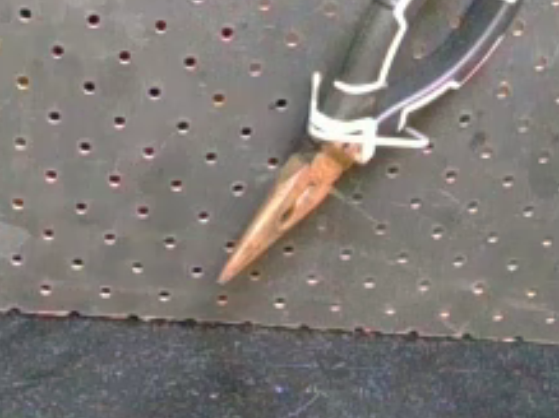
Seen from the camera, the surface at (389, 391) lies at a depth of 0.368 meters.
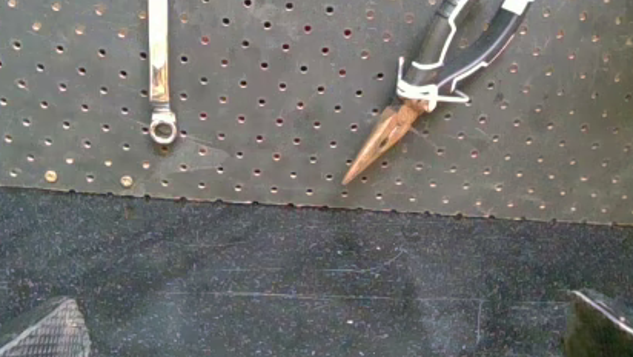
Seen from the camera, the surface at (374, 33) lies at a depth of 0.321 meters.
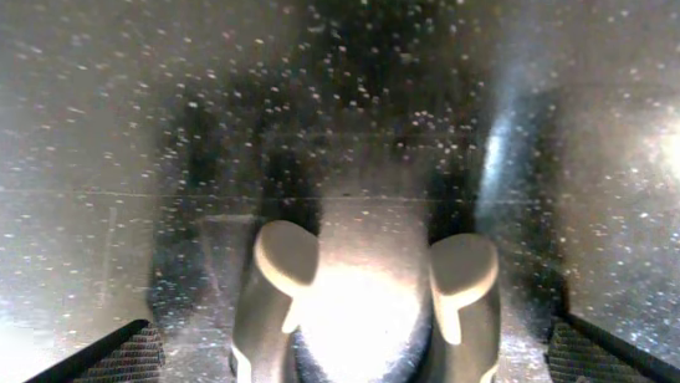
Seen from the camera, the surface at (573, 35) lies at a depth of 0.068 meters.
